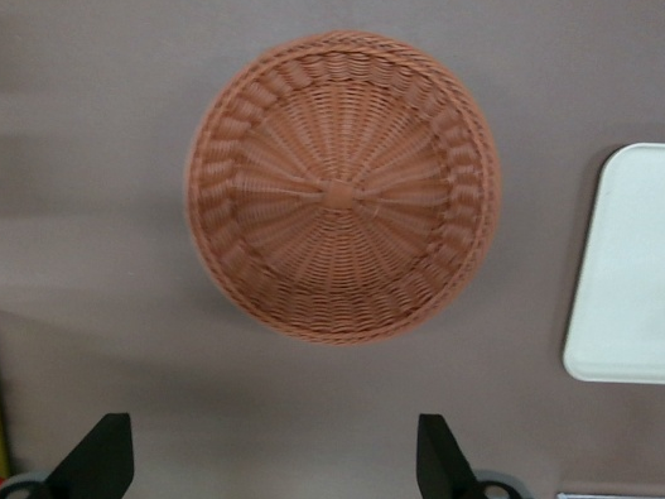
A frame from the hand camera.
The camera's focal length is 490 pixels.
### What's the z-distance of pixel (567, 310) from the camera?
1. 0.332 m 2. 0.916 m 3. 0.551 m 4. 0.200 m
3

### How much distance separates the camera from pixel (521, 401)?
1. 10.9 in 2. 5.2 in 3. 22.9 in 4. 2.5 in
3

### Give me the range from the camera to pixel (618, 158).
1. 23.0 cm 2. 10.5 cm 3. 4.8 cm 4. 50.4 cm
4

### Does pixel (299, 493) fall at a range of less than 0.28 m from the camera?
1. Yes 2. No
2

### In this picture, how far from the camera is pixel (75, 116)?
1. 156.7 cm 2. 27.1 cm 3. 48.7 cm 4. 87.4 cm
3

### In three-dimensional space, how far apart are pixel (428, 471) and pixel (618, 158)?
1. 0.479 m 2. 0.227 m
1

